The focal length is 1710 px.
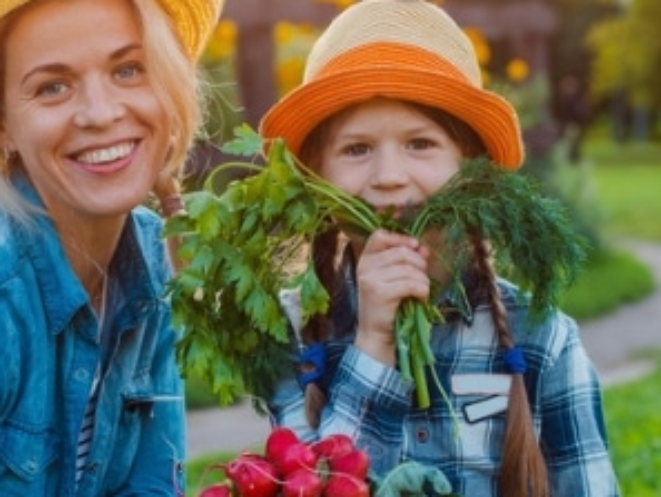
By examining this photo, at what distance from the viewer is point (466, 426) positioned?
2.92 meters

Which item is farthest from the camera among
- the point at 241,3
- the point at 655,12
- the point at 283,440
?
the point at 655,12

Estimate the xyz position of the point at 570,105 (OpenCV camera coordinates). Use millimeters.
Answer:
(4394, -2601, 31570)

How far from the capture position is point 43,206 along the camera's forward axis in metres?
2.78

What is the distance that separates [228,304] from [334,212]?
229mm

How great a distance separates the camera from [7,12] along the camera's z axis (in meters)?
2.70

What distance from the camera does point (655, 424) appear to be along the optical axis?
735cm

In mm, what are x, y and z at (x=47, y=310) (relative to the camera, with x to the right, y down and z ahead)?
(-439, 97, 2643)

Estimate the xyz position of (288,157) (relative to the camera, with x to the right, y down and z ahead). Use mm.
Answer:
(-68, -145, 2735)

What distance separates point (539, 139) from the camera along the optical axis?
13413 mm

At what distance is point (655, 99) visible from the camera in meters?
41.6

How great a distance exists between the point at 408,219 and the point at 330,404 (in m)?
0.34

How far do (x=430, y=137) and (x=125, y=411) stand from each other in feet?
2.33

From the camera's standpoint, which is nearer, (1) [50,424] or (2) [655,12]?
(1) [50,424]

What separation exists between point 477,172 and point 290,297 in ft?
1.52

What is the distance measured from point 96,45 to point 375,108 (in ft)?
1.67

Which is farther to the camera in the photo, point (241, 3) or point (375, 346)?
point (241, 3)

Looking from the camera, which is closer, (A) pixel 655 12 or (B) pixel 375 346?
(B) pixel 375 346

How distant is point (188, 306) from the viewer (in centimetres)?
276

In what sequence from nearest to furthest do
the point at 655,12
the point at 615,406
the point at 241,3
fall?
the point at 615,406
the point at 241,3
the point at 655,12

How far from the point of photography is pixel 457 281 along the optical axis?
9.17 ft

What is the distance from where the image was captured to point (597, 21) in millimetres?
57251

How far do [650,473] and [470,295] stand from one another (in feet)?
12.2
